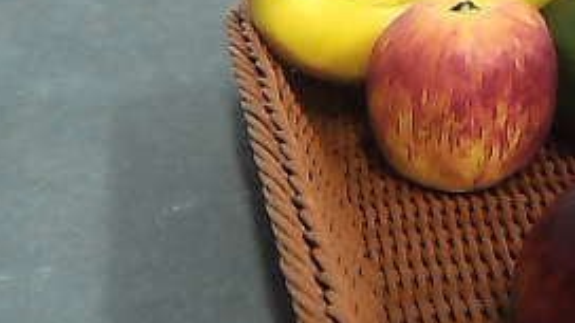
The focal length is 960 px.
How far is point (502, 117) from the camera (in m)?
0.342
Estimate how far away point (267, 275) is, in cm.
35.7
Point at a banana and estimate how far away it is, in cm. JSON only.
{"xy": [318, 24], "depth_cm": 38.7}
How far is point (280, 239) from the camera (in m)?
0.271
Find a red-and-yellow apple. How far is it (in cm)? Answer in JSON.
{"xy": [459, 91], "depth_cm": 33.8}
